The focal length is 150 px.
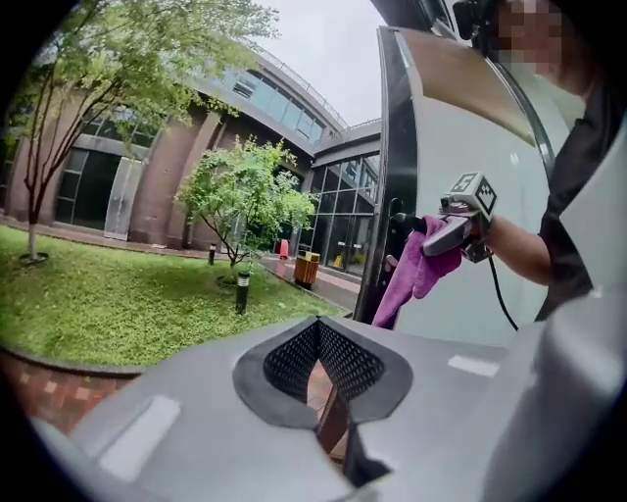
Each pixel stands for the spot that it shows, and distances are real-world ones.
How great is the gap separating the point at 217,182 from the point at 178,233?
137.07 inches

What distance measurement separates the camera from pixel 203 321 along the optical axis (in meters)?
1.29

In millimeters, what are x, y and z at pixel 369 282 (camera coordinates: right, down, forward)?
(158, 103, 410)

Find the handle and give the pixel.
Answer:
[410,222]

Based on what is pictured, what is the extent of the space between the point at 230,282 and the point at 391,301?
294.2 centimetres

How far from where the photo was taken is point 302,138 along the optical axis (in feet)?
20.19

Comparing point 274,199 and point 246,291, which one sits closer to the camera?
point 246,291

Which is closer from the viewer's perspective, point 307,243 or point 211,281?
point 211,281

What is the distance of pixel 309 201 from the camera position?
296.0 cm

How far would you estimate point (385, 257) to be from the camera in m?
0.39

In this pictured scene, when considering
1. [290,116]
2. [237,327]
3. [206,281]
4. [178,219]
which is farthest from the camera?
[290,116]

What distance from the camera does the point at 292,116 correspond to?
5.64 m

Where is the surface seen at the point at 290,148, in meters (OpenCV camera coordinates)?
(-1.200, -4.719, 6.232)

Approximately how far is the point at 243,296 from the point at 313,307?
117.2cm

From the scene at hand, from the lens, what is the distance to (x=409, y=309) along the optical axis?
373 mm

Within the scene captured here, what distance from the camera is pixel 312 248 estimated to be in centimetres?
649.0

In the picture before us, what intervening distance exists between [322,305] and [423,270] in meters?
2.44

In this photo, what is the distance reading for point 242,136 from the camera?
4.84 m
